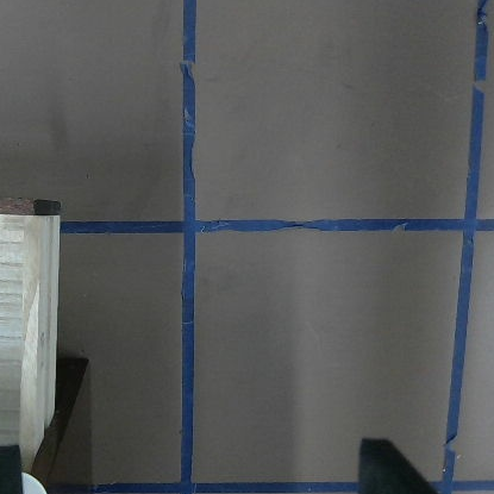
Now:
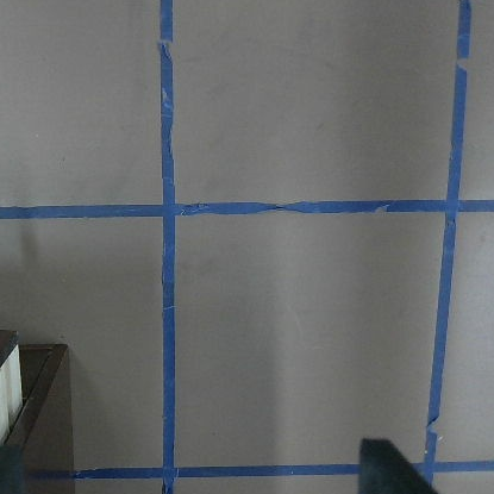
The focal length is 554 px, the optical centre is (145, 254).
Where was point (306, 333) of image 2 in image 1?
[325, 350]
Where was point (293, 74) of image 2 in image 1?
[313, 95]
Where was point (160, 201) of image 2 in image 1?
[180, 218]
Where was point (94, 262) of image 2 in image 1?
[115, 277]
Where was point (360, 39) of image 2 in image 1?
[378, 62]
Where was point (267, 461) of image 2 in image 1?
[285, 477]
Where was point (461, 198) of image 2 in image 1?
[479, 217]
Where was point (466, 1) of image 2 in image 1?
[482, 25]
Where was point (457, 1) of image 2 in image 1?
[474, 25]
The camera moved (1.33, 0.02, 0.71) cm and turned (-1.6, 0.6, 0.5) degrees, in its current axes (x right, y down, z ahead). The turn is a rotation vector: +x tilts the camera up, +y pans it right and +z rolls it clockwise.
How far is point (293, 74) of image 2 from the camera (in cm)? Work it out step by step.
Same point in image 1: (313, 95)
Lens distortion: small
With the camera's turn undone = (313, 95) rotated by (1.6, -0.6, -0.5) degrees = (307, 77)
Shift in x = 307 - 293 = 14 px
Pixels from centre = 307 - 145 = 162 px
Depth = (focal length * move right - pixels from centre * move ahead) / shift = (554 * 1.33 - 162 * 0.71) / 14 = (736.82 - 115.02) / 14 = 621.8 / 14 = 44.4 cm
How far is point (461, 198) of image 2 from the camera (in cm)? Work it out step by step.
Same point in image 1: (479, 217)
Lens distortion: small
With the camera's turn undone = (479, 217) rotated by (1.6, -0.6, -0.5) degrees = (472, 199)
Shift in x = 472 - 461 = 11 px
Pixels from centre = 472 - 145 = 327 px
Depth = (focal length * move right - pixels from centre * move ahead) / shift = (554 * 1.33 - 327 * 0.71) / 11 = (736.82 - 232.17) / 11 = 504.65 / 11 = 45.9 cm
